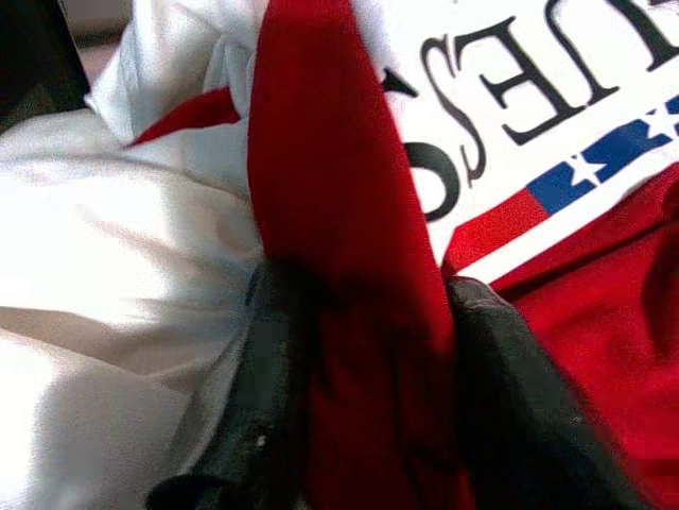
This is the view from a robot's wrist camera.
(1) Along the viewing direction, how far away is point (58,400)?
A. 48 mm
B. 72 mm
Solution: B.
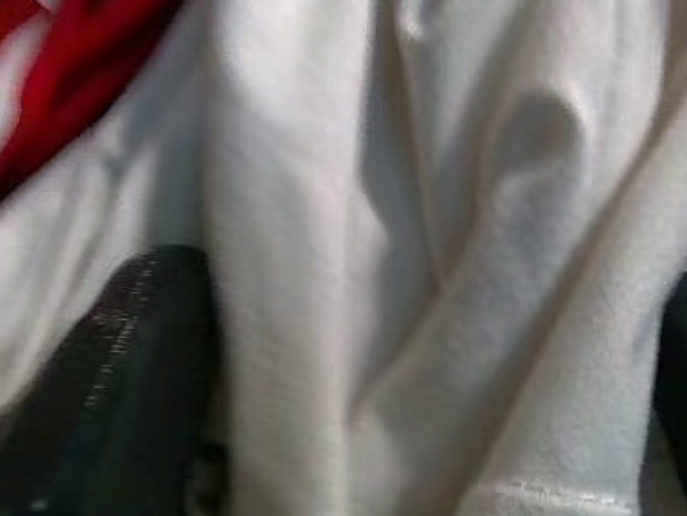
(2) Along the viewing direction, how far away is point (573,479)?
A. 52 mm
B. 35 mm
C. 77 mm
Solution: C.
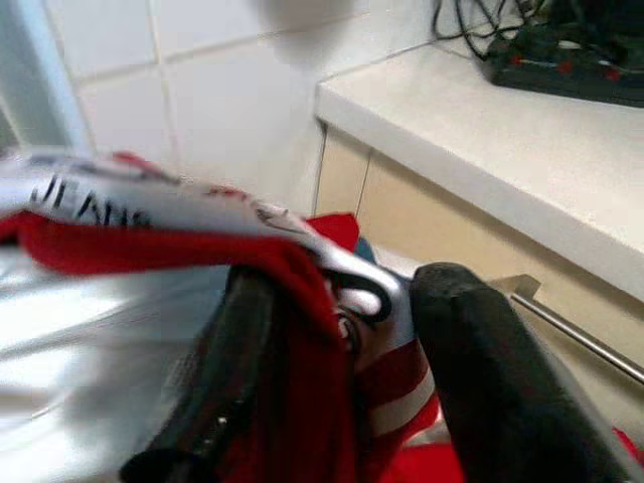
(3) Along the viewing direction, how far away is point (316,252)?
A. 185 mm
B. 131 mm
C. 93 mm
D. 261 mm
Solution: C.
